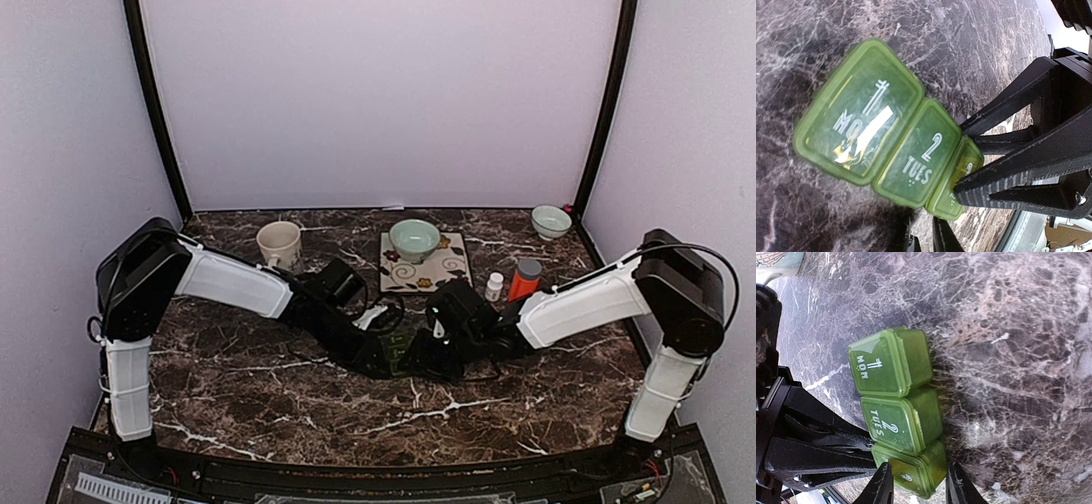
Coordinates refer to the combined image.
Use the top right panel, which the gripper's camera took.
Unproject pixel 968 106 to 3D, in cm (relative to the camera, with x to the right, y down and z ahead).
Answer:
(3.5, -1.4, 12.5)

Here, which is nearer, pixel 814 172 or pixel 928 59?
pixel 814 172

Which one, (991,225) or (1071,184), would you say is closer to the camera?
(1071,184)

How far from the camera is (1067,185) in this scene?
0.07 metres

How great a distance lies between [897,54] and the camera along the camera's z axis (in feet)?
0.28

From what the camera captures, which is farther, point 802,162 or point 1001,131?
point 1001,131

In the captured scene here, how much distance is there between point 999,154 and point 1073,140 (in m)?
0.07

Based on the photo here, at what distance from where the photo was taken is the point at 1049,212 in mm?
71

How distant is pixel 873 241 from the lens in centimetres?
8.1

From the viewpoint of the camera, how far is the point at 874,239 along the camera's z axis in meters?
0.08

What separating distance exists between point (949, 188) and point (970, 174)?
0.037 feet

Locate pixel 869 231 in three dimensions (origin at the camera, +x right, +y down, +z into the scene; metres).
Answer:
(-0.026, 0.054, 0.080)

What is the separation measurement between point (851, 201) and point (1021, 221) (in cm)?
29.1

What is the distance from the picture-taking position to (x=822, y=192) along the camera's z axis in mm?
65

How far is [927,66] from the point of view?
0.10 m

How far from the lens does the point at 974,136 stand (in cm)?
10.4

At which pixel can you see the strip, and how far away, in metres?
[909, 158], 0.062 metres

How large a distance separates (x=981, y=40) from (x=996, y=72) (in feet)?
0.11
